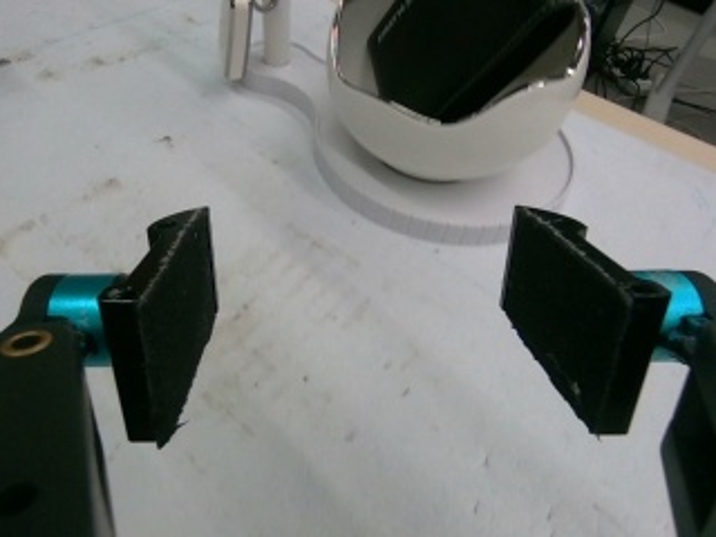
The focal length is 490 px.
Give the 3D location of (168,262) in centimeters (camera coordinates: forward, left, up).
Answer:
(8.6, 3.4, 0.1)

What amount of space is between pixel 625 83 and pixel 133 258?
6.271 ft

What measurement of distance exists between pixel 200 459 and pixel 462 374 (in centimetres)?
11.8

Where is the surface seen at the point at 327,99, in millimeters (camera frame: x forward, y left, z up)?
(326, 21, 114)

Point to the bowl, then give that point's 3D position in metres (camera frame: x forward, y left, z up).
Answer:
[457,135], at (0.232, -0.046, 0.062)

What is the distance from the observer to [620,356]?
82mm

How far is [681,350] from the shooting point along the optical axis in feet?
0.276

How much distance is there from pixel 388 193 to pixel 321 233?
0.044 metres

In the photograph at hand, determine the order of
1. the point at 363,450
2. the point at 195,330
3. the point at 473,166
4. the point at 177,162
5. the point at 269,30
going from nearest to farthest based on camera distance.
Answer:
the point at 195,330 → the point at 363,450 → the point at 473,166 → the point at 177,162 → the point at 269,30

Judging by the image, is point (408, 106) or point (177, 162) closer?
point (408, 106)

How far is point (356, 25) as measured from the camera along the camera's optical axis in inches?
11.26

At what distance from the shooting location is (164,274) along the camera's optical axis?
0.083 metres

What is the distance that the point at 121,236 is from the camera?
0.250 metres

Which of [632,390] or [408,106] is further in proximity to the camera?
[408,106]

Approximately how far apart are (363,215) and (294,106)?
0.117 metres

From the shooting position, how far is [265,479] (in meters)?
0.181

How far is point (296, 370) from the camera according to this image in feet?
0.695

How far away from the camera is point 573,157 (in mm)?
319
